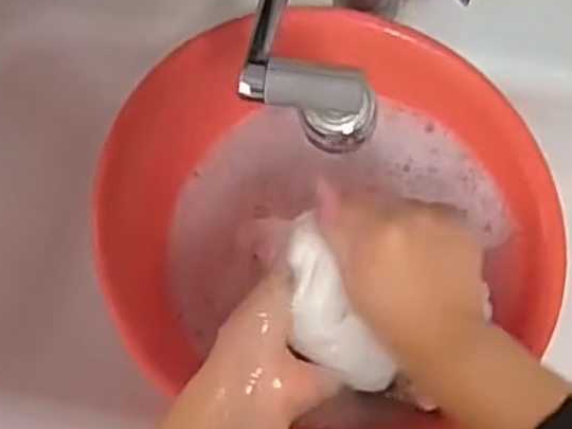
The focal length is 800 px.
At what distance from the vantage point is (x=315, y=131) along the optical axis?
496 millimetres

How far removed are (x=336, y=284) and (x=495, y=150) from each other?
269mm

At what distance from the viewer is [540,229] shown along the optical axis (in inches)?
25.49

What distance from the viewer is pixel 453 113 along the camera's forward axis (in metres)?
0.67

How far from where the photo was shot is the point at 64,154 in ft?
2.52

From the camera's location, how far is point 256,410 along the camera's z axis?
43.0 centimetres

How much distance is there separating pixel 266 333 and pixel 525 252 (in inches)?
11.41

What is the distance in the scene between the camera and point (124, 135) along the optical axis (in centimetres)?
59.2

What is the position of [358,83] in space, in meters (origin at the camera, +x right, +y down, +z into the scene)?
(0.042, -0.074, 0.452)

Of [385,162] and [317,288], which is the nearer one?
[317,288]

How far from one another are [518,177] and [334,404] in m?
0.24

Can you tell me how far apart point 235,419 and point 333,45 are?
14.06 inches

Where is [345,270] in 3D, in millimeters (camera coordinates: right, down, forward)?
(35, 33, 460)

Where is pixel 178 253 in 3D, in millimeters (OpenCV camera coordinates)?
(-91, 34, 692)

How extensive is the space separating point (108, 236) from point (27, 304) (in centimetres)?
21.8

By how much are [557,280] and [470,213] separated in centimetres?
9.6

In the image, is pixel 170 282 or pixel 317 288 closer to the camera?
pixel 317 288

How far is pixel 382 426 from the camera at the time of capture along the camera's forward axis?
60.0cm

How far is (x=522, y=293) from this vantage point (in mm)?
643

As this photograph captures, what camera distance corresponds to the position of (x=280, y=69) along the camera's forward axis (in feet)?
1.49
